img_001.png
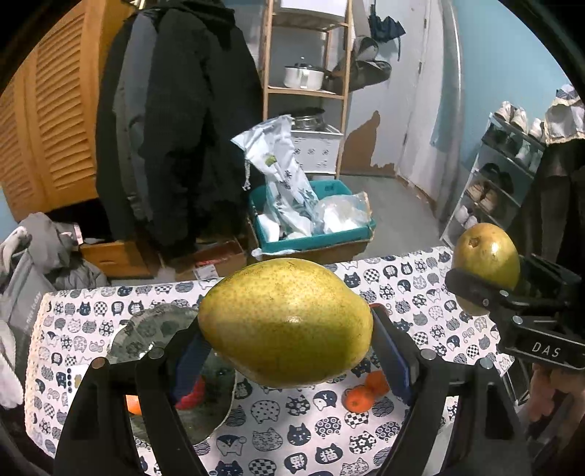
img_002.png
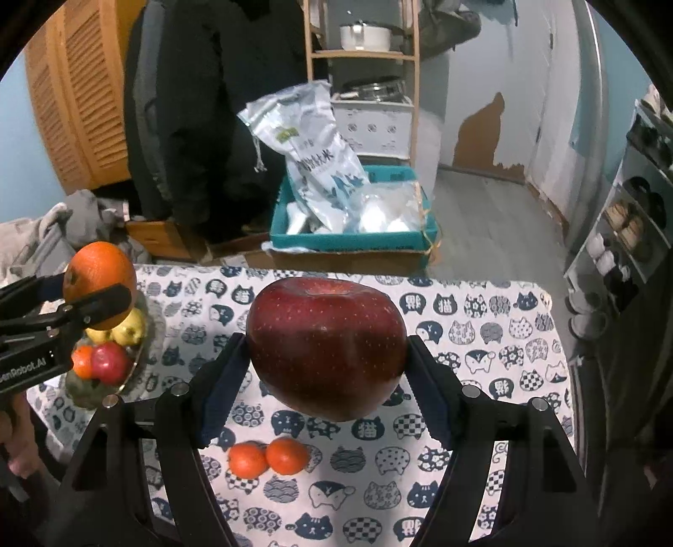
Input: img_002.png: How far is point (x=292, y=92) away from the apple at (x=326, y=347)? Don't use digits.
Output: Fifty-six centimetres
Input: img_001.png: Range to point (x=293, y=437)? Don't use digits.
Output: Twenty-three centimetres
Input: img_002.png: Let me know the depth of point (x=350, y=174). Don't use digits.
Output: Sixty-one centimetres
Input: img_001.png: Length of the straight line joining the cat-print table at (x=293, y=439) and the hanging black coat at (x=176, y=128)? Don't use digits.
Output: Sixty-four centimetres
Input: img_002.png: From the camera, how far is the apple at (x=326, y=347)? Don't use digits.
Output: Nine centimetres
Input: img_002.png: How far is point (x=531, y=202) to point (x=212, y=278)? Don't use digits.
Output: One hundred seventy-four centimetres
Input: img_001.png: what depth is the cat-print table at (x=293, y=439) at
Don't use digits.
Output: Twenty-two centimetres
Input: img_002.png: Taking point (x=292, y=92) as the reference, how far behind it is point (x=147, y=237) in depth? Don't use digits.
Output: Forty-four centimetres
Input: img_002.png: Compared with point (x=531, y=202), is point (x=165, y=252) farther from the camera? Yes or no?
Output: No
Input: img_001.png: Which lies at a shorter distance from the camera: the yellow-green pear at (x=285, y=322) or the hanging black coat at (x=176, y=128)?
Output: The yellow-green pear
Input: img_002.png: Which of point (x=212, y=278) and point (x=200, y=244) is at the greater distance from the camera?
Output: Point (x=200, y=244)
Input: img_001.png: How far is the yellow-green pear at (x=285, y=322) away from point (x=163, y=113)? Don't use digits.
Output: Fifty-five centimetres
